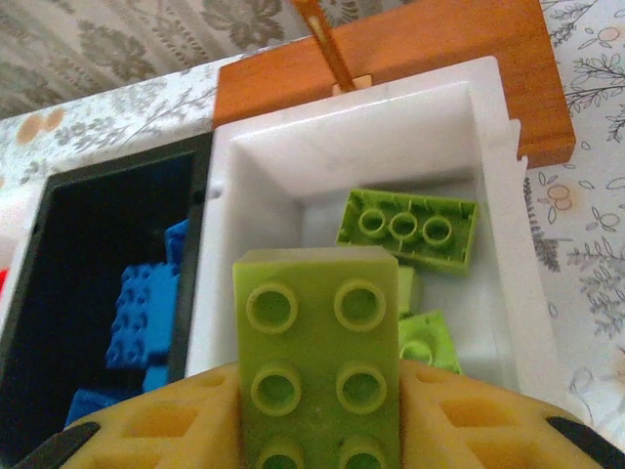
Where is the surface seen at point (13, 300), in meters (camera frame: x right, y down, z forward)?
(-0.158, 0.035, 0.197)

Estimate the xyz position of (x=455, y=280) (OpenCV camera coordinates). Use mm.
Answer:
(69, 23, 186)

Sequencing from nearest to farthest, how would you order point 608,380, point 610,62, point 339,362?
point 339,362
point 608,380
point 610,62

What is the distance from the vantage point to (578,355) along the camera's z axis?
0.160 metres

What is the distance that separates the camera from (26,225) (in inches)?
8.46

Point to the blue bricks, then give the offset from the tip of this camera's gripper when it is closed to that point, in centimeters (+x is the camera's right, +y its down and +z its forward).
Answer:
(146, 303), offset (-10.3, 0.6, 13.7)

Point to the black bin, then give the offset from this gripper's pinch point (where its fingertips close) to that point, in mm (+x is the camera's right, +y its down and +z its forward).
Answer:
(98, 205), offset (-131, -53, 134)

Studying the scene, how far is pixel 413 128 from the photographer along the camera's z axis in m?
0.158

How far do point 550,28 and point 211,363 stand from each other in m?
0.249

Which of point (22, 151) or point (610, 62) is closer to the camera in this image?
point (610, 62)

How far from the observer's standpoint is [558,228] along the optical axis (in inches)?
7.06

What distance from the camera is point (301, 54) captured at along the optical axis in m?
0.259

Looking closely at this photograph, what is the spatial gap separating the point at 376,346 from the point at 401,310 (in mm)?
94

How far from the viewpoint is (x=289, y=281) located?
0.234 feet

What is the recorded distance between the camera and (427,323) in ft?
0.522

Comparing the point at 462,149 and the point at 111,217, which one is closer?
the point at 462,149

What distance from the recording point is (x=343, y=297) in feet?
0.230

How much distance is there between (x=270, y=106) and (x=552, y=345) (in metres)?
0.213

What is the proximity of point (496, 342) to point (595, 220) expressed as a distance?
7.3 cm

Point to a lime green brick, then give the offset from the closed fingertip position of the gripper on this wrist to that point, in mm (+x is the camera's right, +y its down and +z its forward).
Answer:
[317,352], offset (-1, -13, -20)
